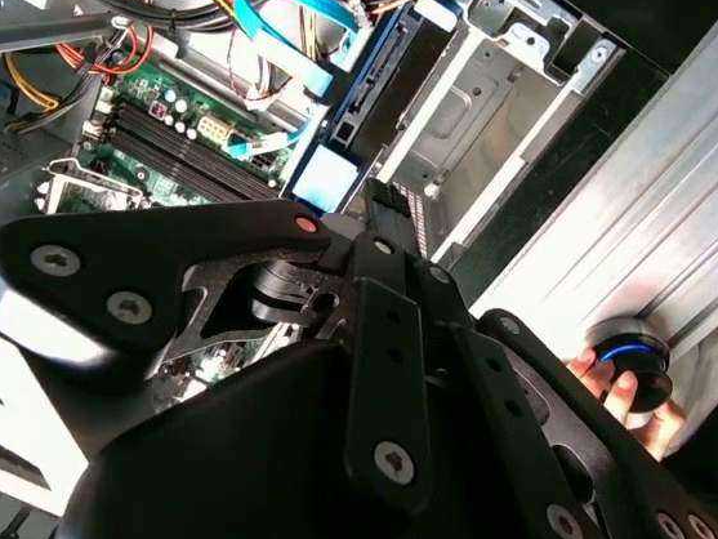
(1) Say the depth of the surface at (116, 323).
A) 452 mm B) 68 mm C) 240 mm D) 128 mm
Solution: B)
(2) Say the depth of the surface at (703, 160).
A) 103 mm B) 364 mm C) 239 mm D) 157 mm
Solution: B)
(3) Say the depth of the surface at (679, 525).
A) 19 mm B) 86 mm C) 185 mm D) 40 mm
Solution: B)
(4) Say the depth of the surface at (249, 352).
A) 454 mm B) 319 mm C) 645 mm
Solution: A)
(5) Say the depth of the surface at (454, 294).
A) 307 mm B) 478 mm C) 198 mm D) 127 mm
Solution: D)
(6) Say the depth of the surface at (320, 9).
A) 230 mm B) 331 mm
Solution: A)
